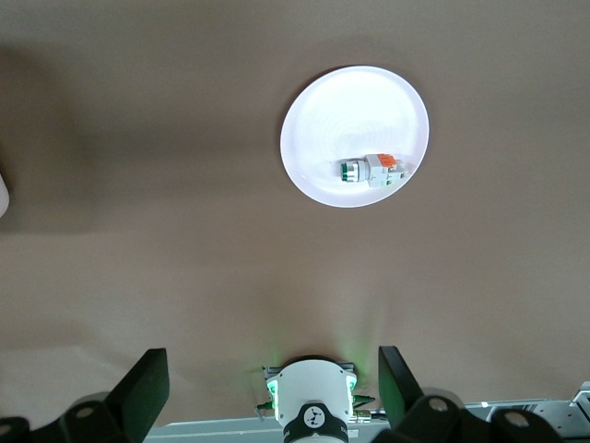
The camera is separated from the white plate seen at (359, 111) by 43.6 centimeters.
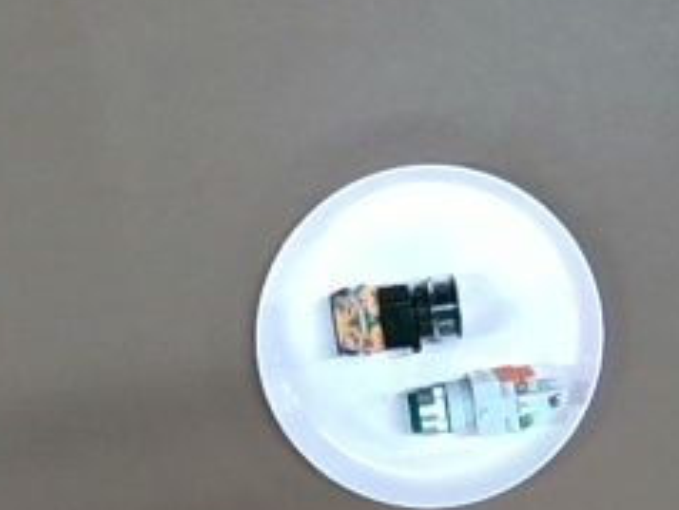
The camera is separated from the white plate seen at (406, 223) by 59.3 centimeters.
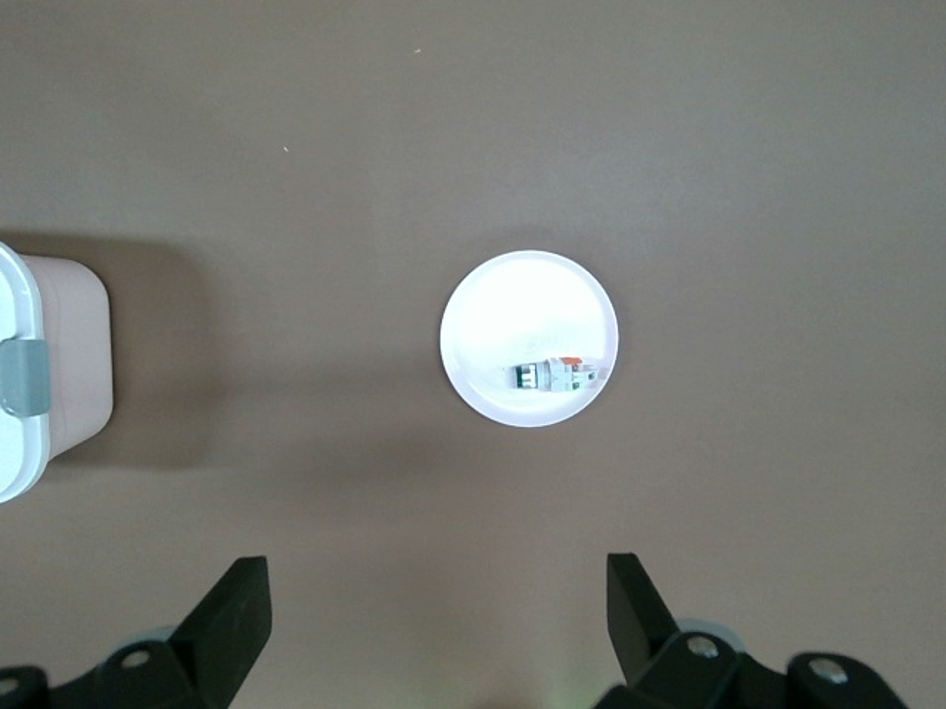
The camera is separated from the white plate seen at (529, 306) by 60.4 centimeters.
